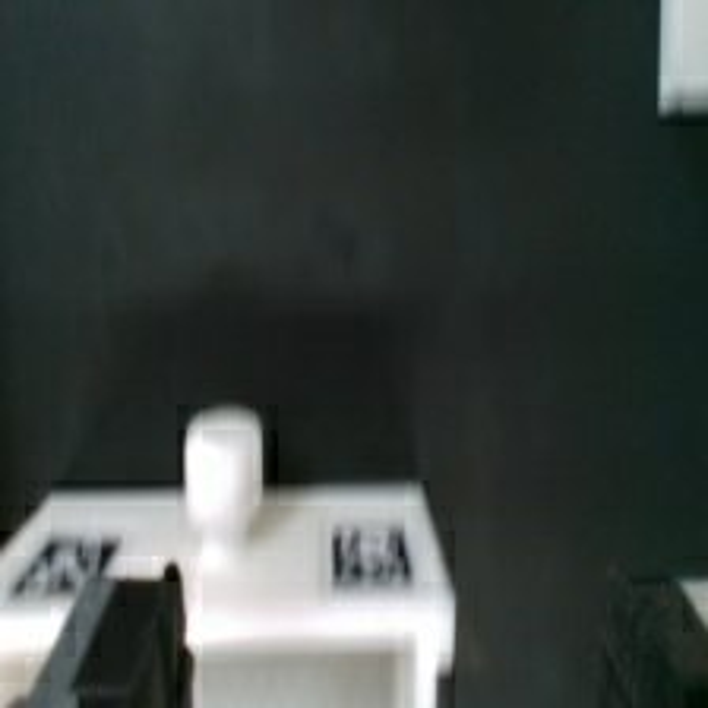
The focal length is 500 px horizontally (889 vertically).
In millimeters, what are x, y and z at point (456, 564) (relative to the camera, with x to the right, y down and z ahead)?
(32, 39, 162)

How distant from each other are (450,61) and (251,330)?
0.237 feet

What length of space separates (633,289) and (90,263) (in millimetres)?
161

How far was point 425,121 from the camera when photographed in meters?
0.143

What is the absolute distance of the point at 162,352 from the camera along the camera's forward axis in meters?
0.147

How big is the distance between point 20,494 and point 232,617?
0.270 feet

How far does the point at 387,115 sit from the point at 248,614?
0.275ft

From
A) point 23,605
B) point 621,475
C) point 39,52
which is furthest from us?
point 621,475

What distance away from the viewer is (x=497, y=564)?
0.163 meters

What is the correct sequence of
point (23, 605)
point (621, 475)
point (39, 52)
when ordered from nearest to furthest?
point (23, 605), point (39, 52), point (621, 475)

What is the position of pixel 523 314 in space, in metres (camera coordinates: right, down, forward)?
(0.050, -0.006, 0.152)

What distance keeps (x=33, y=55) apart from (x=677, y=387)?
0.647 ft

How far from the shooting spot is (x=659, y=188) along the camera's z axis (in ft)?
0.492

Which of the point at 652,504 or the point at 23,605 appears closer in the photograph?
the point at 23,605

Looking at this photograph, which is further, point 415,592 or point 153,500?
point 153,500

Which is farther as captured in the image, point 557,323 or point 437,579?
point 557,323

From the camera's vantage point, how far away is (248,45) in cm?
13.8

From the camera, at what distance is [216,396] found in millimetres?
150

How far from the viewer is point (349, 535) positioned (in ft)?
0.453

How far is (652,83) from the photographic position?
146 mm

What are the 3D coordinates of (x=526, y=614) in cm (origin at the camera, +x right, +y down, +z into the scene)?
(5.5, 5.0, 16.6)

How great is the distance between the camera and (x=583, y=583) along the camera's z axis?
16.5 cm

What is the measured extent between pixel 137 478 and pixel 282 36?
0.086 m
